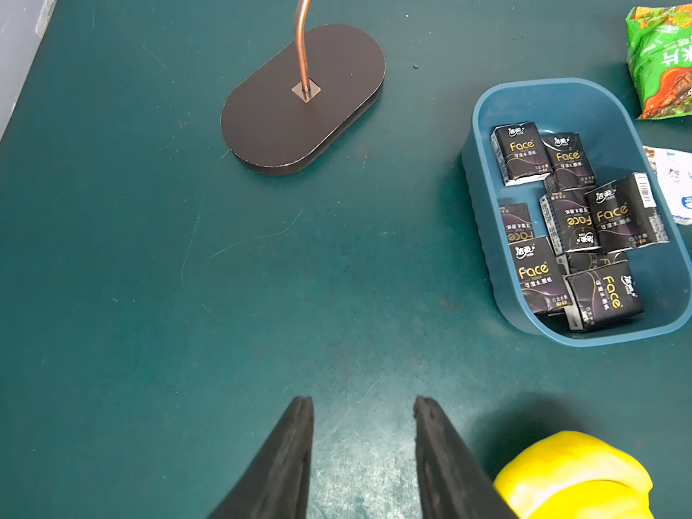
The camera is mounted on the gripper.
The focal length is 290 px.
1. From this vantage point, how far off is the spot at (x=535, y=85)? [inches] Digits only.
10.8
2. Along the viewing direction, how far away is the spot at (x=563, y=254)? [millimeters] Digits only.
276
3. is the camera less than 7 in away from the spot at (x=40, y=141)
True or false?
false
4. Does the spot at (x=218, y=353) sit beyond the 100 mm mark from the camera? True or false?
true
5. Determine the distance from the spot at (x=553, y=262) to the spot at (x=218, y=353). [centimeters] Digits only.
32.0
